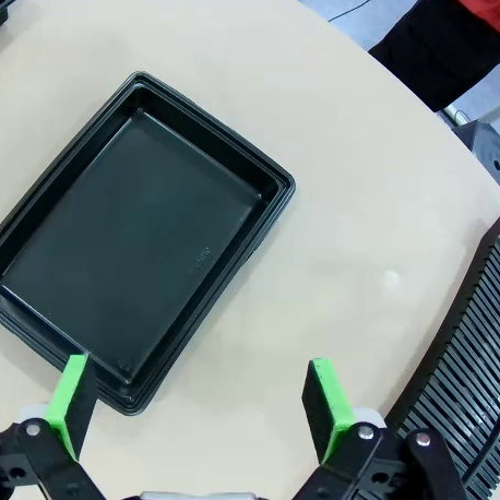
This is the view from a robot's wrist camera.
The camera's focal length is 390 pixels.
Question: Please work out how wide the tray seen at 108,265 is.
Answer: 135 mm

